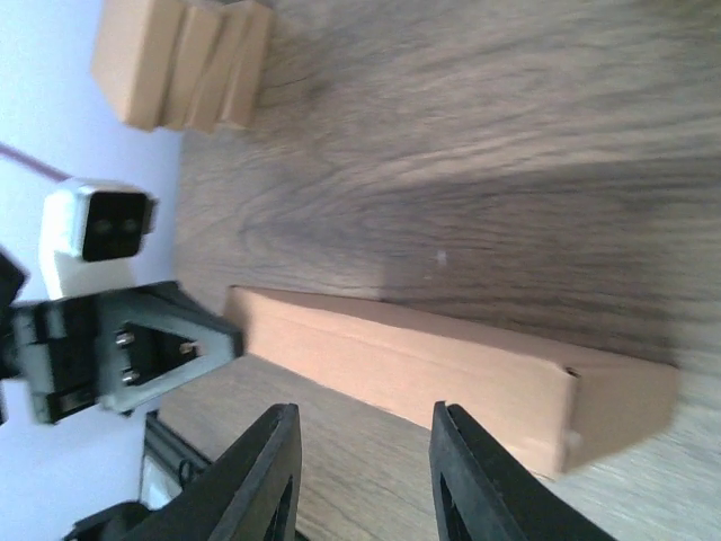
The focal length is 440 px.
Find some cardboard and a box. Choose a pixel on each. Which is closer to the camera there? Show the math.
Cardboard: pixel (564, 405), depth ≈ 12.0 cm
Box: pixel (194, 47), depth ≈ 44.6 cm
Compare the depths: 12.0 < 44.6
Answer: cardboard
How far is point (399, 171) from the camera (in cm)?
34.5
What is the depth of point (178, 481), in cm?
59.8
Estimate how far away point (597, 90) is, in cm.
24.2
